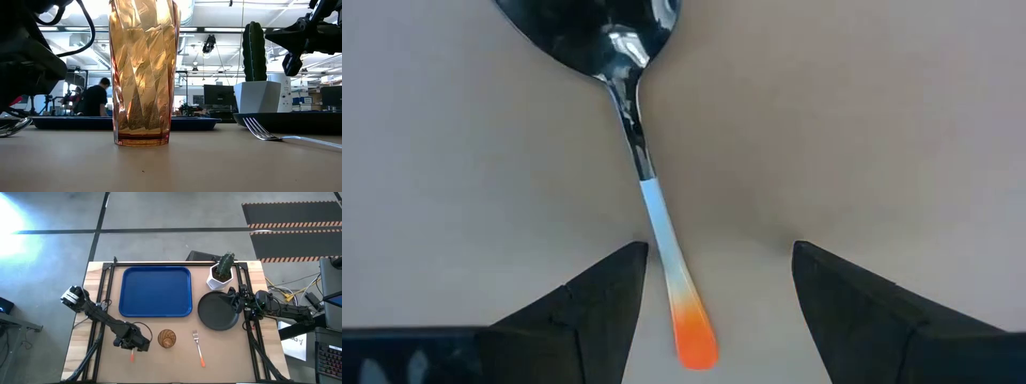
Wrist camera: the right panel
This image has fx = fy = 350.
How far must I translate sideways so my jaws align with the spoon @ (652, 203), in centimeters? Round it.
Should be 2 cm left.
